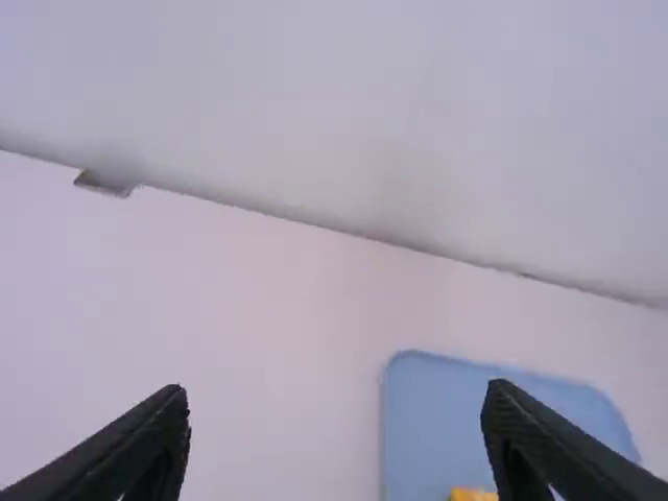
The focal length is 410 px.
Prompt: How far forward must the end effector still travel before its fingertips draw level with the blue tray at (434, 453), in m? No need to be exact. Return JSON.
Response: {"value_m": 0.18}

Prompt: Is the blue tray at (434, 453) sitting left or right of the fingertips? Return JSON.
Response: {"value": "right"}

